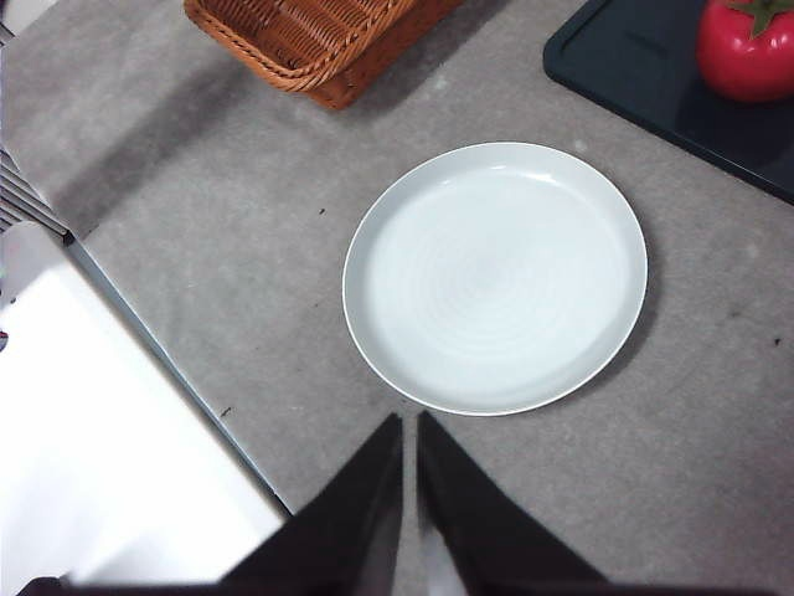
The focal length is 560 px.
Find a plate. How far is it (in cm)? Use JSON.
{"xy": [496, 272], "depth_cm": 35.6}
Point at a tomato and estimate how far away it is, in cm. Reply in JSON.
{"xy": [747, 49], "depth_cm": 31.7}
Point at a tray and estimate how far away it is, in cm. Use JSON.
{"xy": [644, 61], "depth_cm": 39.1}
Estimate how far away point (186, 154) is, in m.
0.481
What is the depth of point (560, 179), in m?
0.365
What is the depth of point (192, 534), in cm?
34.3
